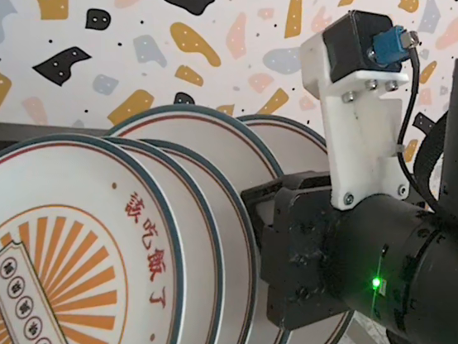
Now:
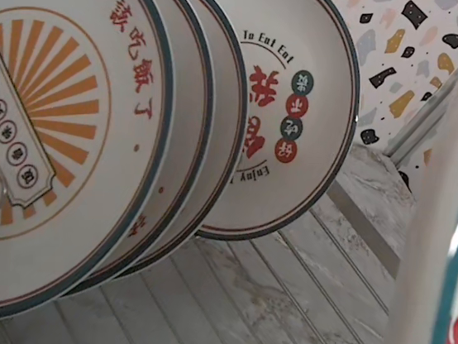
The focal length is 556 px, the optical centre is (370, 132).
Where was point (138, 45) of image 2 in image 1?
[151, 236]
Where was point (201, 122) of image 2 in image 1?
[213, 290]
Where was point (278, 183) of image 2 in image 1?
hidden
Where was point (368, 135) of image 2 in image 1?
hidden
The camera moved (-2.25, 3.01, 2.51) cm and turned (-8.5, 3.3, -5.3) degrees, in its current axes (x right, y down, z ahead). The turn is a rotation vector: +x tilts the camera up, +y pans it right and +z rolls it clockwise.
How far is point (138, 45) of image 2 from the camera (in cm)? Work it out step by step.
Match in image 1: (151, 236)
Lens distortion: small, but non-square pixels can throw off triangulation
Estimated depth ≈ 26.4 cm
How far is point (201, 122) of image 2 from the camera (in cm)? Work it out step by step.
Match in image 1: (213, 290)
Lens distortion: small, but non-square pixels can throw off triangulation
Estimated depth ≈ 27.6 cm
